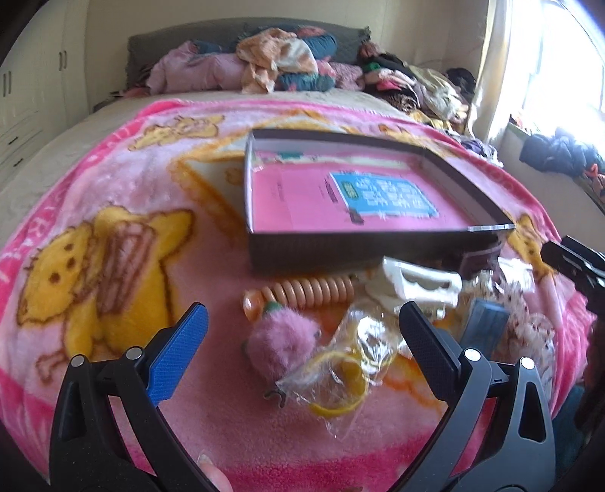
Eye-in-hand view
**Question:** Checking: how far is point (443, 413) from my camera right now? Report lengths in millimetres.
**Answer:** 96 mm.

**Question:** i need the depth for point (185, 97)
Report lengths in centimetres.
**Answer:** 85.3 cm.

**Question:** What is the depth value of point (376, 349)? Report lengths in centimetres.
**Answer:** 11.6 cm.

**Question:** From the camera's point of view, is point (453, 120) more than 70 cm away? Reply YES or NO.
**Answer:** YES.

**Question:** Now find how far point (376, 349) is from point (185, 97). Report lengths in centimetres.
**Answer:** 120.1 cm.

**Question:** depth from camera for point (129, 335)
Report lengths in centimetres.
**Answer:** 10.6 cm.

